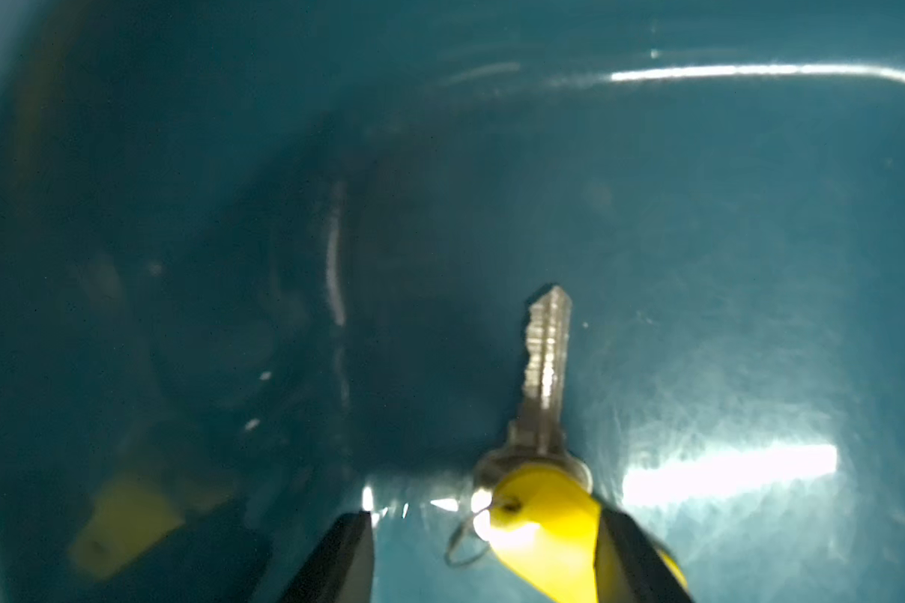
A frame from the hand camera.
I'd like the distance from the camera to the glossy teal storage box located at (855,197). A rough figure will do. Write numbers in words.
nine centimetres
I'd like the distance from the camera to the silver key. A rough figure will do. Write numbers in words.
ten centimetres
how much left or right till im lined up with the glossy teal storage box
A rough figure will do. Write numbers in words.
seven centimetres right
